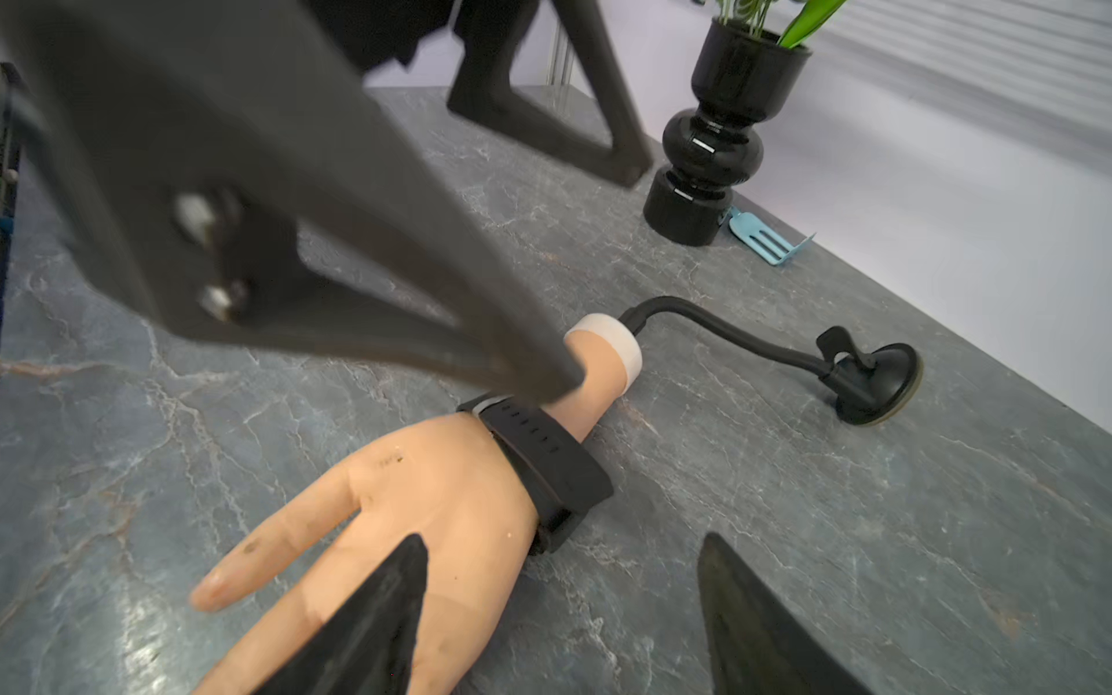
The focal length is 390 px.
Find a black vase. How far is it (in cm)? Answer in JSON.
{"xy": [747, 70], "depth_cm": 33.2}
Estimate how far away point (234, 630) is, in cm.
15.8
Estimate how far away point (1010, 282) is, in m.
0.393
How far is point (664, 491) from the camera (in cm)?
23.7
